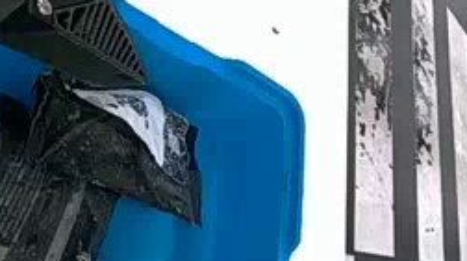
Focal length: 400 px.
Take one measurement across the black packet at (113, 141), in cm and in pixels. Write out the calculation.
Physical size: about 10.8 cm
Endpoints: (34, 113), (198, 172)
Size in the image = sqrt((198 - 34)^2 + (172 - 113)^2) = 174 px
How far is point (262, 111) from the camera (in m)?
0.312
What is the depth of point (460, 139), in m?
3.331
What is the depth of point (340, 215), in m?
0.483
